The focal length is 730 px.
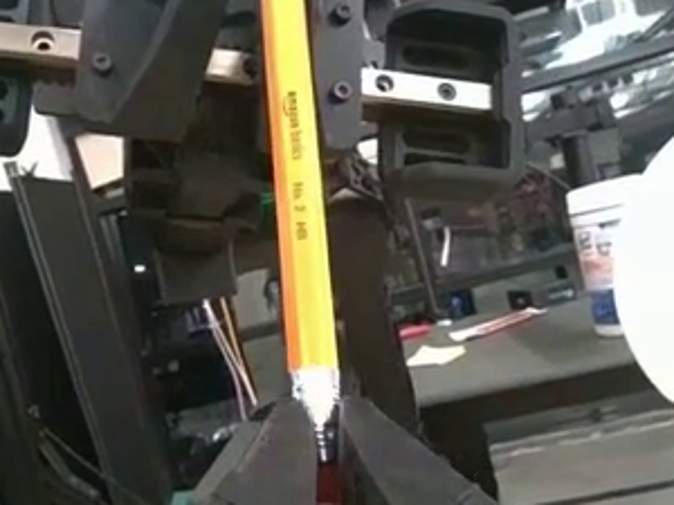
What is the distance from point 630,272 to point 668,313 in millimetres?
32

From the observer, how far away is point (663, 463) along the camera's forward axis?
296.2 centimetres

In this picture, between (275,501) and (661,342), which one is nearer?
(275,501)

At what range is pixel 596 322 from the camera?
46.45 inches

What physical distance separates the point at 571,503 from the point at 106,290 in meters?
2.054

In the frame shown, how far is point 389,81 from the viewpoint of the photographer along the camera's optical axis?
21.2 centimetres

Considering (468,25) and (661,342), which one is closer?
(468,25)

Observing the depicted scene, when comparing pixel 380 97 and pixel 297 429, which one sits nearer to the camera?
pixel 297 429

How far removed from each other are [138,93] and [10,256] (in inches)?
105.57

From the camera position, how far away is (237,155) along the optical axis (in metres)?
0.239

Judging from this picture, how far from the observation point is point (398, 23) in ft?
0.680

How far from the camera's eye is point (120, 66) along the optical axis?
0.190 metres

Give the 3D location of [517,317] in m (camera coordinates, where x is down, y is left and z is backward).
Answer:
(0.128, -0.343, -1.454)

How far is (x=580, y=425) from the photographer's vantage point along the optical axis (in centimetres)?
365.1

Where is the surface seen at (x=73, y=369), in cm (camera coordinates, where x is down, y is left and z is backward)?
(43.5, 98.8, -261.7)

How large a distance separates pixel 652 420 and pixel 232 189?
3626mm

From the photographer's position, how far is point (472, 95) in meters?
0.217
